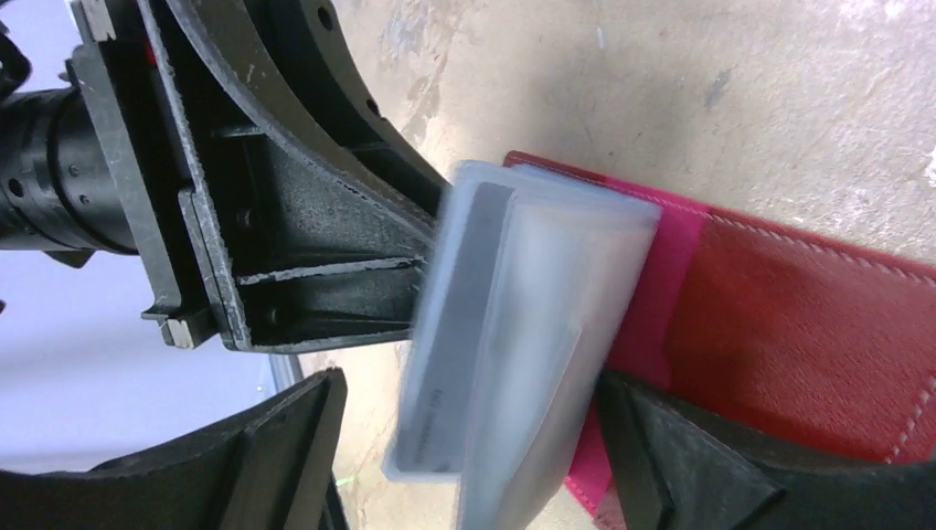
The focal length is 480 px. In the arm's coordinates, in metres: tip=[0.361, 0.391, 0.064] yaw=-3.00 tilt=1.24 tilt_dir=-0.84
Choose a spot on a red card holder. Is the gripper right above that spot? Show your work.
Red card holder: pixel (778, 326)
Going straight down, the gripper lands at: (577, 350)
Offset right in the picture ≈ 0.069 m
Offset up in the picture ≈ 0.009 m
Picture right, in the arm's axes = (cos(yaw), sin(yaw)) = (cos(-3.00), sin(-3.00)) = (-0.990, -0.141)
Picture up, in the arm's axes = (-sin(yaw), cos(yaw)) = (0.141, -0.990)
Move = offset right × picture right + offset up × picture up = 0.069 × (-0.990, -0.141) + 0.009 × (0.141, -0.990) = (-0.067, -0.019) m
Goal = tip + move = (0.361, 0.391) + (-0.067, -0.019) = (0.294, 0.372) m
Distance to move = √((-0.067)² + (-0.019)²) = 0.070 m
Lined up (within 0.02 m)? 0.070 ≥ 0.02, so no
